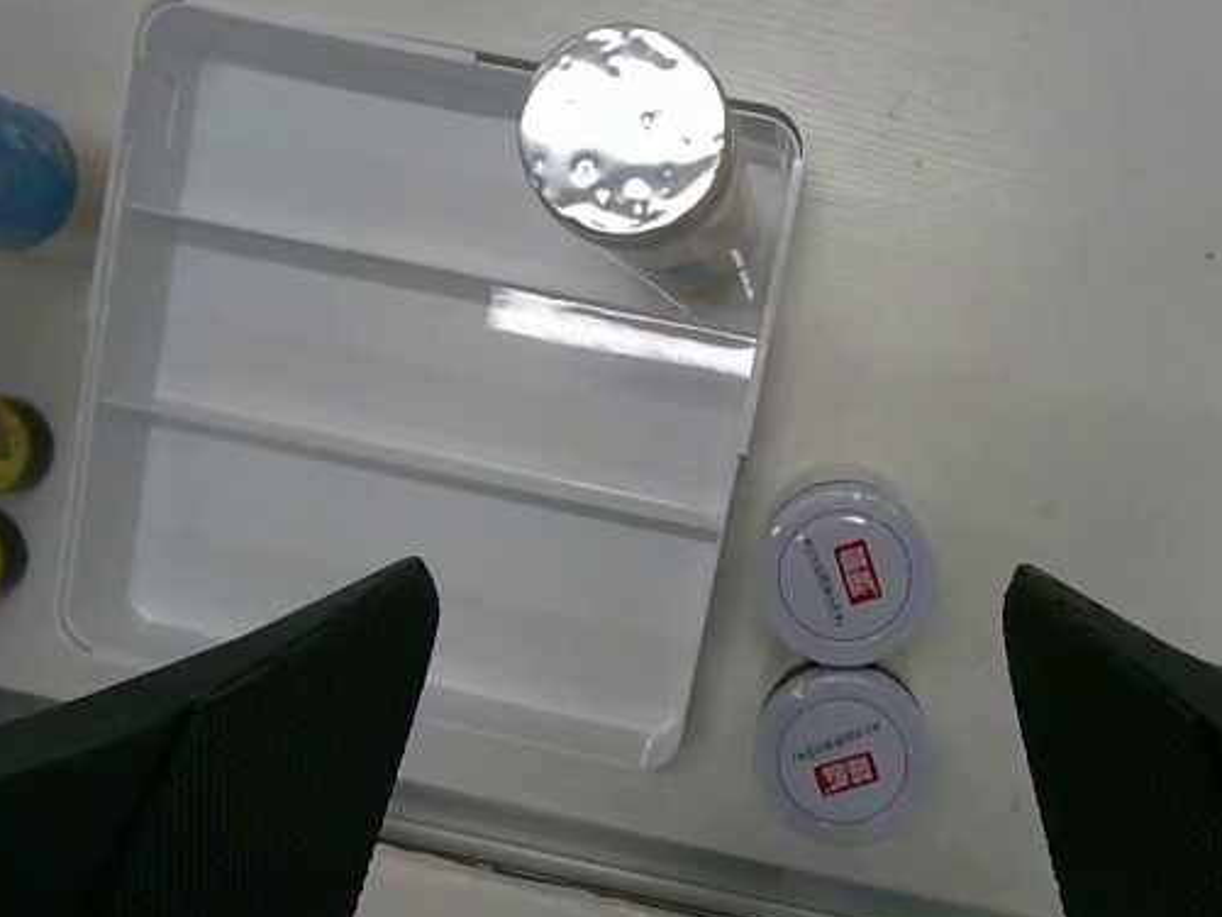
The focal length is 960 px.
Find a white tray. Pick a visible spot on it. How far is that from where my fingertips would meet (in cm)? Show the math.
Where the fingertips would meet: pixel (716, 582), depth ~ 14.9 cm
White tray: pixel (362, 364), depth ~ 41.4 cm
Forward = object depth - fingertip depth = 41.4 - 14.9 = 26.5 cm
Right of the fingertips ~ -16.5 cm
Down from the fingertips ~ -6.5 cm
Straight-line distance = sqrt(forward**2 + right**2 + down**2) = sqrt(26.5**2 + (-16.5)**2 + (-6.5)**2) = 31.9 cm
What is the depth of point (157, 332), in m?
0.414
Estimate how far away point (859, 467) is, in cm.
41.2
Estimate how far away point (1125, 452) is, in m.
0.405
